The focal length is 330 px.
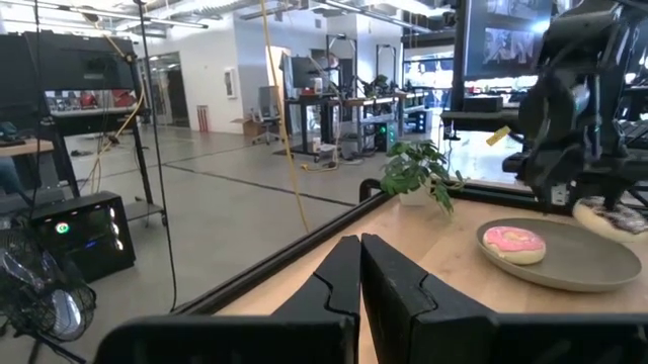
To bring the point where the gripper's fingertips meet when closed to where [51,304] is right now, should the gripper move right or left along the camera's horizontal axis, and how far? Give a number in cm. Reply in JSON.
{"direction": "left", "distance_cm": 120.3}

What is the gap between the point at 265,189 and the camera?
343.6cm

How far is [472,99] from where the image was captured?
1139mm

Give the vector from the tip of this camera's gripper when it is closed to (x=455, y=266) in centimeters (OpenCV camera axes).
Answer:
(17.1, 9.6, 35.1)

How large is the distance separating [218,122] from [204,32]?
4.885ft

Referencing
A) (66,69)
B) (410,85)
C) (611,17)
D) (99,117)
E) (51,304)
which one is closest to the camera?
(611,17)

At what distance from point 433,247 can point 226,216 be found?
8.219ft

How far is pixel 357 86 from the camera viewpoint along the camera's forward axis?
15.092 feet

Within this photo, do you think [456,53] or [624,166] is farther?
[456,53]

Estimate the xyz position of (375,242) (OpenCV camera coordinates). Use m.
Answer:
(0.014, 0.017, 0.098)

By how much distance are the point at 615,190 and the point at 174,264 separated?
7.220 feet

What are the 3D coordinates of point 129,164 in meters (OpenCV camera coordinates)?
(-2.560, -0.271, 4.219)

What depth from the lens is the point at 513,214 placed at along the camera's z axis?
61.8 centimetres

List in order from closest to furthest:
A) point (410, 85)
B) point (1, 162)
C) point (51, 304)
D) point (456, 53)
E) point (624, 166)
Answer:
point (624, 166) → point (456, 53) → point (51, 304) → point (1, 162) → point (410, 85)

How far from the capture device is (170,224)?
105.87 inches

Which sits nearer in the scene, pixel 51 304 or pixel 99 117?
pixel 51 304

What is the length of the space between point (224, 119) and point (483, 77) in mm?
5251

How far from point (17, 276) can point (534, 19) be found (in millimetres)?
2355

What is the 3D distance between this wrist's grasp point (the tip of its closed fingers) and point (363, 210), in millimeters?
550

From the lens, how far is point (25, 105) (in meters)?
1.911

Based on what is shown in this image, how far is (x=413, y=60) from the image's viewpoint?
15.358 ft

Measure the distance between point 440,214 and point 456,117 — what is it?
2.095ft

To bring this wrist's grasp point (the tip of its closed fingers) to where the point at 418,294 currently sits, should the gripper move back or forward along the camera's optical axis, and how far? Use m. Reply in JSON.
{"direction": "back", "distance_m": 0.044}

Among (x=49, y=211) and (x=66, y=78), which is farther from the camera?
(x=66, y=78)

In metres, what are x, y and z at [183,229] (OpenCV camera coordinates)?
(-1.131, 0.347, 2.588)

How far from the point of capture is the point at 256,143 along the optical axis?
5456 millimetres

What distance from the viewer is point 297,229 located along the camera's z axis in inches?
98.10
